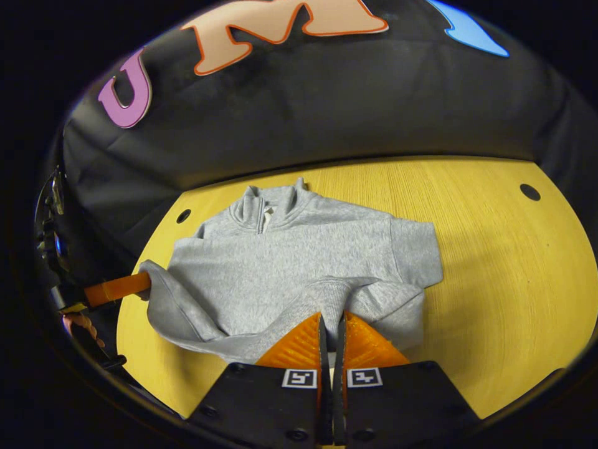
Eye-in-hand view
nearer to lens (the grey sweatshirt at (302, 256) / the spot at (342, 191)) = the grey sweatshirt at (302, 256)
the wooden table at (494, 262) depth (from camera) = 16.6 centimeters
distant one of the spot at (185, 153), the spot at (392, 255) = the spot at (185, 153)
more distant of the spot at (171, 222) / the spot at (185, 306) = the spot at (171, 222)
